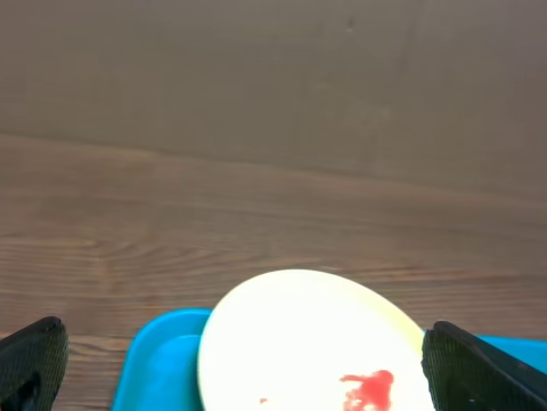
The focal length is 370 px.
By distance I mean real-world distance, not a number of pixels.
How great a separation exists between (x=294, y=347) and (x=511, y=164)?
2.089 feet

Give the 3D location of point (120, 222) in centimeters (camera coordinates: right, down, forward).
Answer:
(-17.5, 1.9, 41.1)

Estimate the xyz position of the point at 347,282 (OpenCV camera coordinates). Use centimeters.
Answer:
(6.4, 6.8, 33.1)

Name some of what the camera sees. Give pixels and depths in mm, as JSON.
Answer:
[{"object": "back plate", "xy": [313, 343], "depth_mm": 304}]

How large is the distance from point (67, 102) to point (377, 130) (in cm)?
50.5

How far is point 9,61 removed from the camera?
50.7 cm

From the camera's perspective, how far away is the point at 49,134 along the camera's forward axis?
56.3 centimetres

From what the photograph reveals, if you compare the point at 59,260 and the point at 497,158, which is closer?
the point at 59,260

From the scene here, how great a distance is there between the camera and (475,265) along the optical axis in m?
0.487

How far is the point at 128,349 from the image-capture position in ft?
0.815

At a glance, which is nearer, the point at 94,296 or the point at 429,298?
the point at 94,296

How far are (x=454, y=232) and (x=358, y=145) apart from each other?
209mm

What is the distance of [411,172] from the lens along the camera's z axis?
70.0cm

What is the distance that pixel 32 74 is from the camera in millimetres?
520

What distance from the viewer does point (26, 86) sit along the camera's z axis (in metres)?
0.526

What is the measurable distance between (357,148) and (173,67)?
0.334 meters

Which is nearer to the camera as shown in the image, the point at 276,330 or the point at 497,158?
the point at 276,330

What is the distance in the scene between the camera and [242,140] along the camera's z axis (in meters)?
0.618
